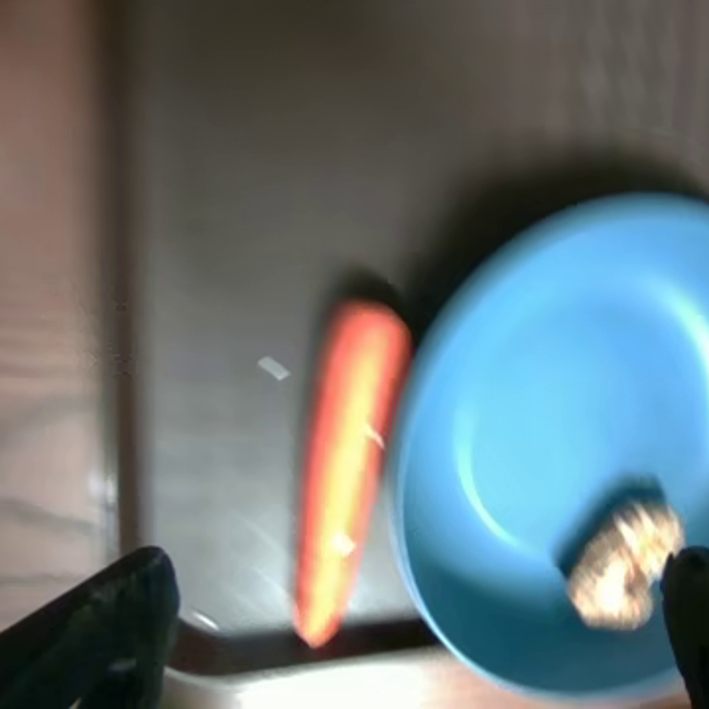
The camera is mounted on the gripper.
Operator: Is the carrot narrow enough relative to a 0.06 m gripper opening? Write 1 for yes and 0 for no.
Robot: 1
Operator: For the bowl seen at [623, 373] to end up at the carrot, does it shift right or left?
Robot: left
